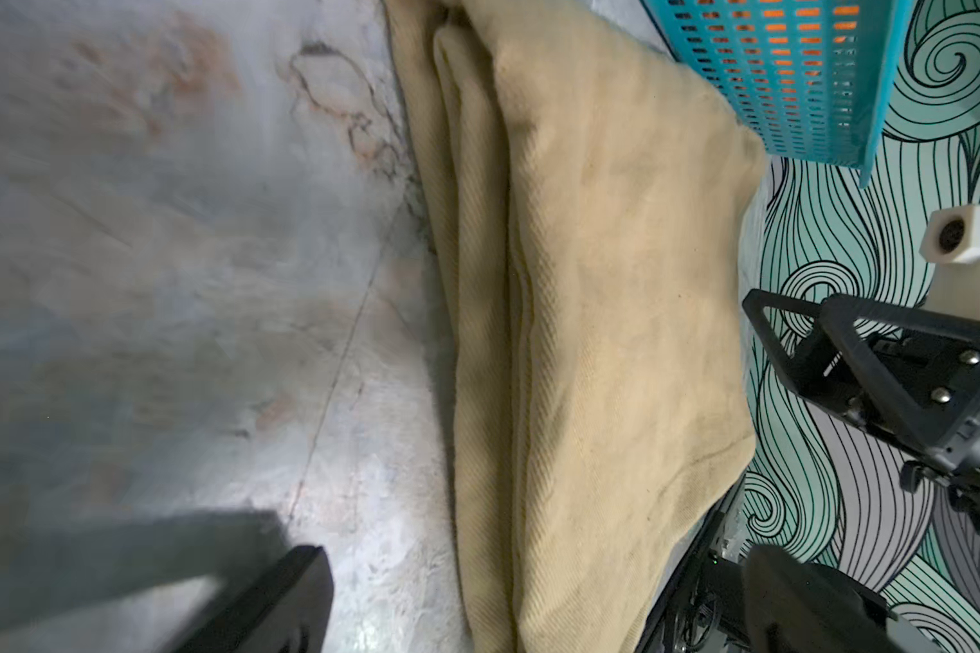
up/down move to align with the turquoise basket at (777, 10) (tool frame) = up 11.4 centimetres
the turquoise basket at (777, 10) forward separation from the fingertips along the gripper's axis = 15.6 centimetres
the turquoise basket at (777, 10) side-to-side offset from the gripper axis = right 10.1 centimetres
